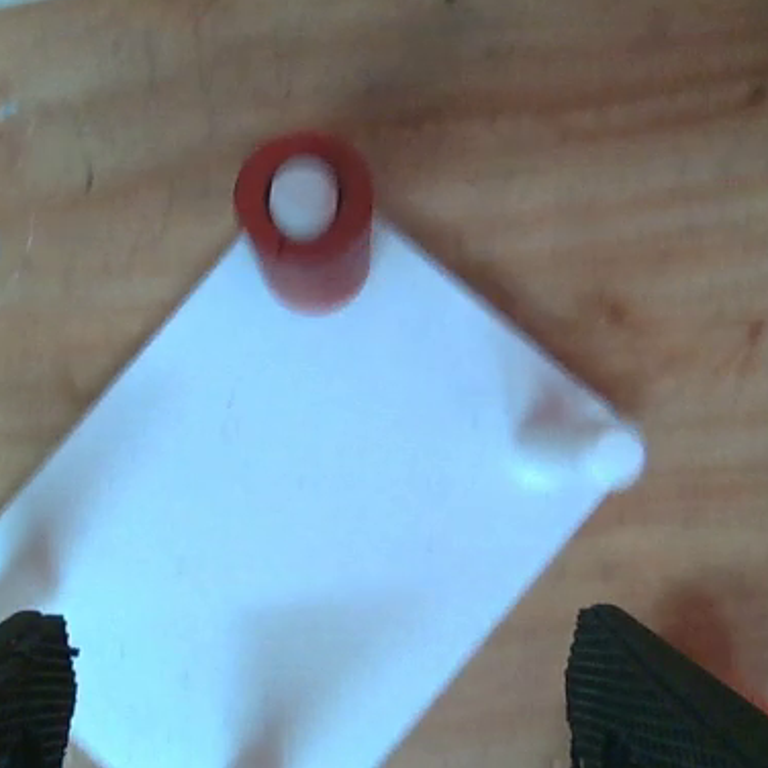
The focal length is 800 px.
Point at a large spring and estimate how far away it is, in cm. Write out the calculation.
Location: (305, 223)
Edge pixels: (240, 222), (370, 222)
Span in pixels = 370 - 240 = 130 px
Physical span ≈ 2.7 cm
Distance from the camera = focal length · physical span / span in pixels = 800 · 2.7 / 130 = 16.6 cm
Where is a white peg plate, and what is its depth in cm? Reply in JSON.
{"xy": [282, 562], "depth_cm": 21.2}
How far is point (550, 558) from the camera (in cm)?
20.9
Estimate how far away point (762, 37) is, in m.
0.234
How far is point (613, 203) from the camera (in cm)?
23.2
